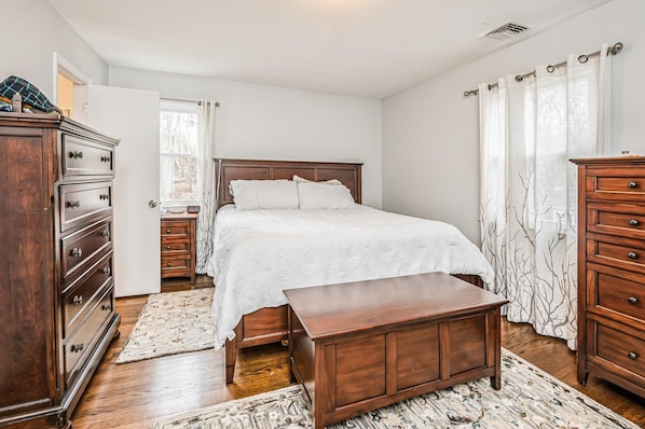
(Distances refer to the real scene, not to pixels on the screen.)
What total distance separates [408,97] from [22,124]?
13.2 feet

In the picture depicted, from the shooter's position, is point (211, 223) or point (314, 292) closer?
point (314, 292)

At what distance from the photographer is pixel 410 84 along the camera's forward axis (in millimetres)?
4168

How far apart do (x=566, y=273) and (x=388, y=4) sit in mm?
2368

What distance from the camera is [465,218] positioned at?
350cm

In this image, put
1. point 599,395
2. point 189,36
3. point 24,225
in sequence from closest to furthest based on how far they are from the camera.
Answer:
point 24,225 < point 599,395 < point 189,36

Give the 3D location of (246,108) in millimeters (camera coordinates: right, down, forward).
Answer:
(-986, -1374, 4144)

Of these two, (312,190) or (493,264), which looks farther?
(312,190)

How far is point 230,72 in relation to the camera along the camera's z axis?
3734 millimetres

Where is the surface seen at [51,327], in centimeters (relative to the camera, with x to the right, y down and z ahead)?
(-115, 48, 134)

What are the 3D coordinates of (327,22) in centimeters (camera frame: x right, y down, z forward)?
(4, -151, 253)

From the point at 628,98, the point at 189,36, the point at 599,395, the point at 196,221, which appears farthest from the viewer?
the point at 196,221

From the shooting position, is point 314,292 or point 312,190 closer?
point 314,292

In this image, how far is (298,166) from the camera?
14.1 ft

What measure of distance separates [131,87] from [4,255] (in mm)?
3007

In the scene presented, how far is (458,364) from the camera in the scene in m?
1.72

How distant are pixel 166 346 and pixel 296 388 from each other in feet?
3.42

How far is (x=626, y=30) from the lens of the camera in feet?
7.13

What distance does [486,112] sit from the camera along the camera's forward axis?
3.06 meters

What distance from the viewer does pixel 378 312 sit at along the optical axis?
1.61 meters

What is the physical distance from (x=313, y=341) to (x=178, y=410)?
0.89 m

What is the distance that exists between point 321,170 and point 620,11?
3.10 meters

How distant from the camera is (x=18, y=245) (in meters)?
1.28
